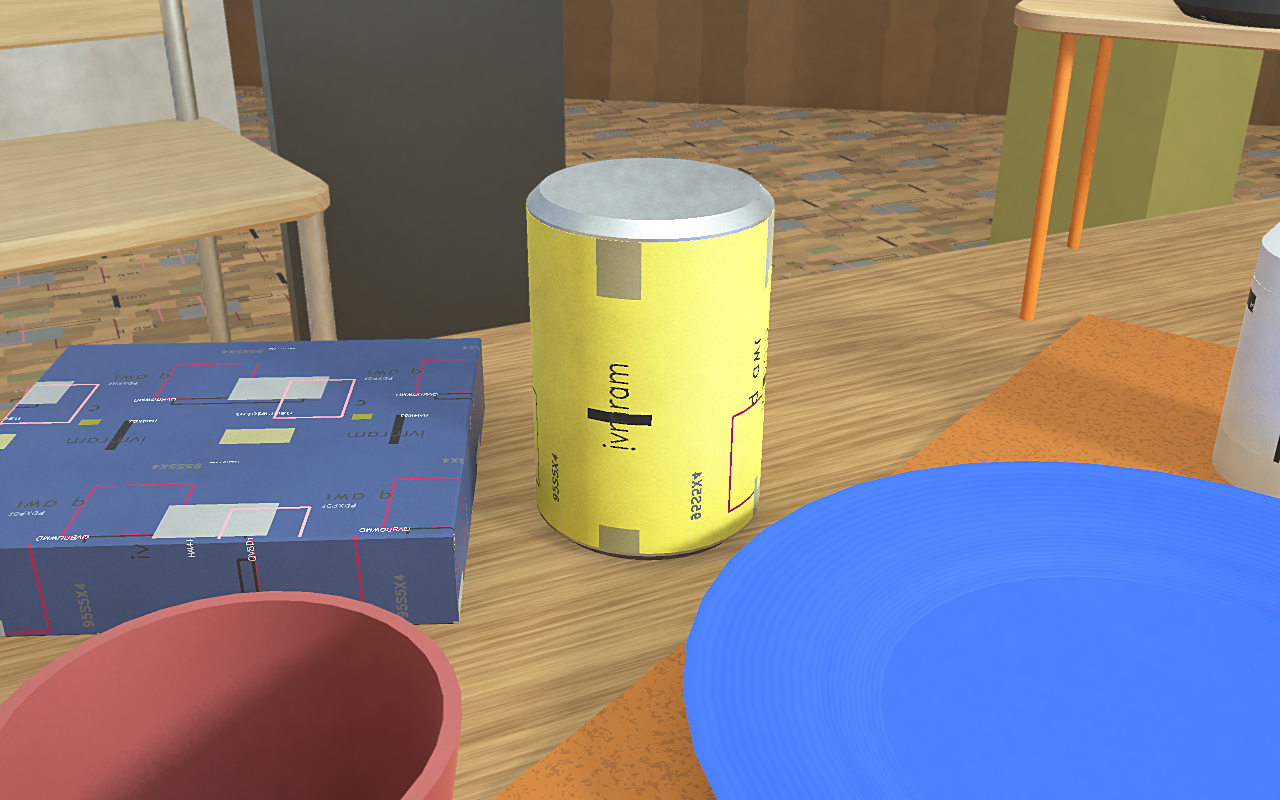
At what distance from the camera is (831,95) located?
3.725 metres

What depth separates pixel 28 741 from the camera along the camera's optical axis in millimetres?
207

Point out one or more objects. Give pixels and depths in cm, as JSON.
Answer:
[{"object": "box", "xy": [239, 478], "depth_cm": 37.5}]

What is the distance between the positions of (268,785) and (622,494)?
0.157 m

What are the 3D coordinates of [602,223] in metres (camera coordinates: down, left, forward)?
(-0.049, 0.010, 0.346)

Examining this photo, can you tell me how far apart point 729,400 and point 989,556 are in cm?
9.1

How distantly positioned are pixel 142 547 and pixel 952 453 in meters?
0.272

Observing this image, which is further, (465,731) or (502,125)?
(502,125)

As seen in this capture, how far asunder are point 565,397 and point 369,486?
2.50 inches

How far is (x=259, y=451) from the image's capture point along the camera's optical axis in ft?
1.280

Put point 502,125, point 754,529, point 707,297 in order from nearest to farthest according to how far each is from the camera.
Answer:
1. point 707,297
2. point 754,529
3. point 502,125

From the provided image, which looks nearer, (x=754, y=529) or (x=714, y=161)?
(x=754, y=529)

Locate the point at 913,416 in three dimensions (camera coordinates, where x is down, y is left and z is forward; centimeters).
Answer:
(0.6, -10.5, 48.3)

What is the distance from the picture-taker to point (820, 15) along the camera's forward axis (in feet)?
11.917

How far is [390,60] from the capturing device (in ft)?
5.559

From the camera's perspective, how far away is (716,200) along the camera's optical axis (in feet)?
1.184

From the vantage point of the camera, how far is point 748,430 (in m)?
0.385

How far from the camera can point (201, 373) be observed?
0.442 m
